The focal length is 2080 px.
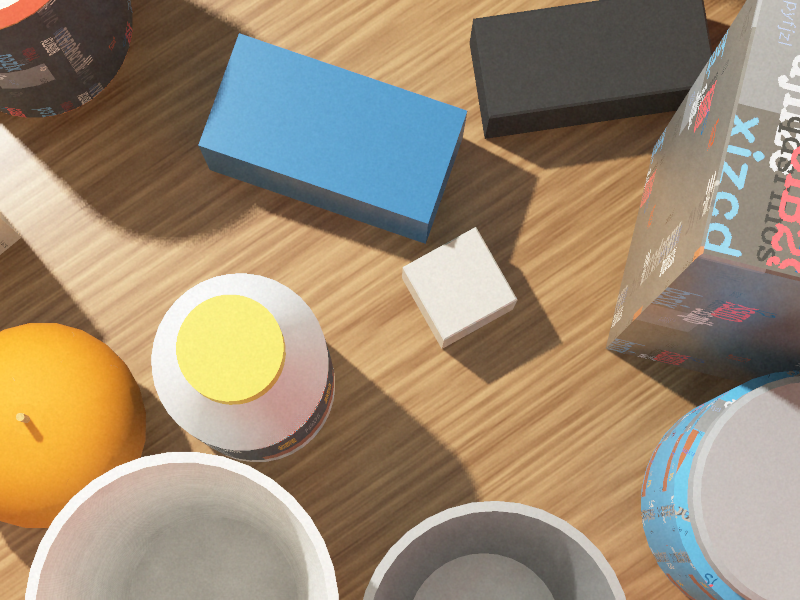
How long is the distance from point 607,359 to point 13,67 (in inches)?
8.63

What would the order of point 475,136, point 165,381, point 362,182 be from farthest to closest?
point 475,136 → point 362,182 → point 165,381

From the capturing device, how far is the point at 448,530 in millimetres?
635

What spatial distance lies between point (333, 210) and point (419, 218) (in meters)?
0.049

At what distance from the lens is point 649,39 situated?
68.0 cm

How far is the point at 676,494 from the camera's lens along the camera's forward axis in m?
0.608

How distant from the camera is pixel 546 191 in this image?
0.708m

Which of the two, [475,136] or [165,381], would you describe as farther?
[475,136]

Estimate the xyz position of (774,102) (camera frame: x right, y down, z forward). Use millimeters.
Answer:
(89, -47, 492)

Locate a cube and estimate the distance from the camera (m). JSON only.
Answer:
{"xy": [458, 287], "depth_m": 0.676}

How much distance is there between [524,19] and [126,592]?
22.9 centimetres

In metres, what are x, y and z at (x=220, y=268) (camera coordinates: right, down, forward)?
(-0.061, -0.011, 0.704)

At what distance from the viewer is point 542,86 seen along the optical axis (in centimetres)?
67.7

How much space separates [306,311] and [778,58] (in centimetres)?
17.9

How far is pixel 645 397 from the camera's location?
0.699 metres

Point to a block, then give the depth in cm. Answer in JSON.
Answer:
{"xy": [332, 138], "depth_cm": 66.7}

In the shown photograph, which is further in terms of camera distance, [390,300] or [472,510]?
[390,300]

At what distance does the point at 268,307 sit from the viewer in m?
0.599

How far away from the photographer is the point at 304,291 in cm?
70.3
